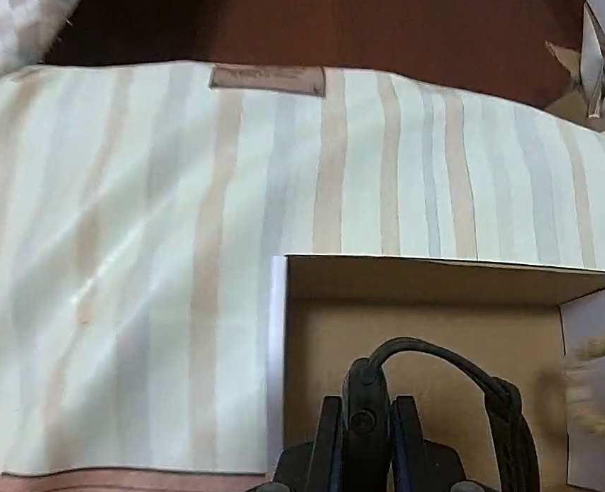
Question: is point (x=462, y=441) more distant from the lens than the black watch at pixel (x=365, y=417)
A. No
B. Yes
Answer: B

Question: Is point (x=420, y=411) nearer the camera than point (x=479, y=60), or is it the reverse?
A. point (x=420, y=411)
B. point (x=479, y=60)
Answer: A

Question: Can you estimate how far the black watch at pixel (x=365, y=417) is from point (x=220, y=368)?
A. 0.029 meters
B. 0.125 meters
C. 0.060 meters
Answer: B

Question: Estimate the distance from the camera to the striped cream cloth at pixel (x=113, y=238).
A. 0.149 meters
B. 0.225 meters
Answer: B

